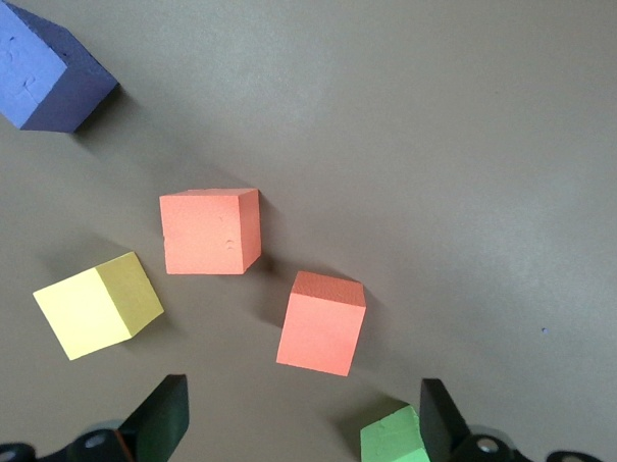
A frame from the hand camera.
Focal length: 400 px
Vertical direction from the gripper's centerline to the purple block @ (40, 67) in wrist view = Up
up/down move to align with the green block @ (392, 458) (tool frame) = Down by 0.13 m
the green block @ (392, 458) lateral side vs the fingertips = Right
tool tip to the green block @ (392, 458) along axis = 0.16 m
gripper lateral delta to the yellow block @ (98, 304) = Left by 0.17 m
hand lateral shift for the purple block @ (40, 67) = Left by 0.19 m
